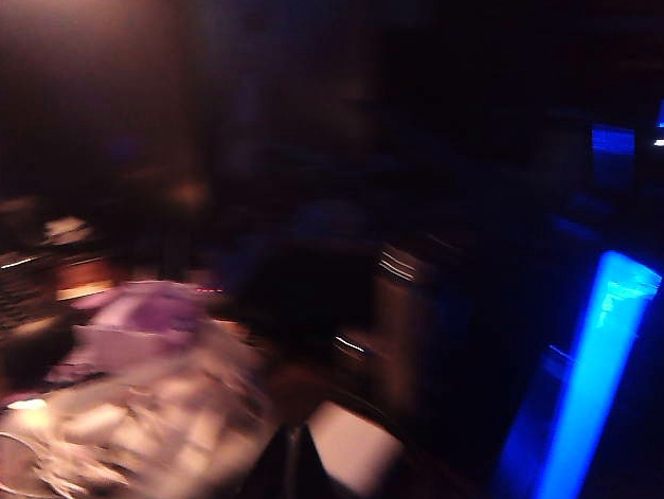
Depth estimate for pixel (527,348), please. Tell me briefly.
=> Along the camera's viewing axis, pixel (527,348) is 68.0 cm out.
What is the direct line distance between pixel (157,455) and pixel (4,113)? Tell me briefly.
=> Between pixel (157,455) and pixel (4,113), the distance is 79.2 cm.
How far does pixel (157,455) lie from the point of view of this shot? Tell me briefly.
=> Pixel (157,455) appears at a camera distance of 42.7 cm.
For this image, determine the depth of pixel (4,113). Tell me briefly.
=> The z-distance from the camera to pixel (4,113) is 90.6 cm.
Seen from the camera, which is farther off, pixel (5,484) or pixel (559,312)? Answer in a sentence.
=> Ranking pixel (5,484) and pixel (559,312) by depth, the farther comes out as pixel (559,312).
distance from camera to pixel (233,243)? Answer in a sentence.
=> The distance from the camera to pixel (233,243) comes out to 90.3 cm.
Report the depth value at pixel (402,198). Answer in a sentence.
=> Relative to the camera, pixel (402,198) sits at a depth of 86.8 cm.
